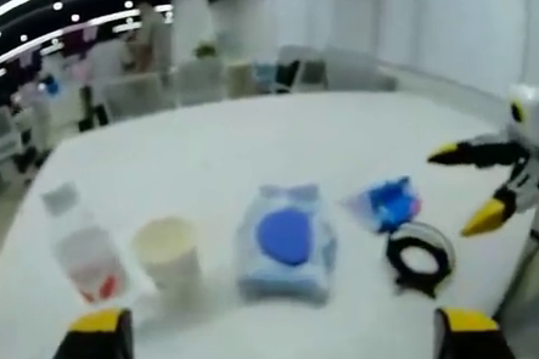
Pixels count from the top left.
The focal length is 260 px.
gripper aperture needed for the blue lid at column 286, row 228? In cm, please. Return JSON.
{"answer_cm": 7.6}
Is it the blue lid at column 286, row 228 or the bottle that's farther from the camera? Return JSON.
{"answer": "blue lid"}
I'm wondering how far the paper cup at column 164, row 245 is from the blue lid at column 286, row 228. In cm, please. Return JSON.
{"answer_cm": 18.1}
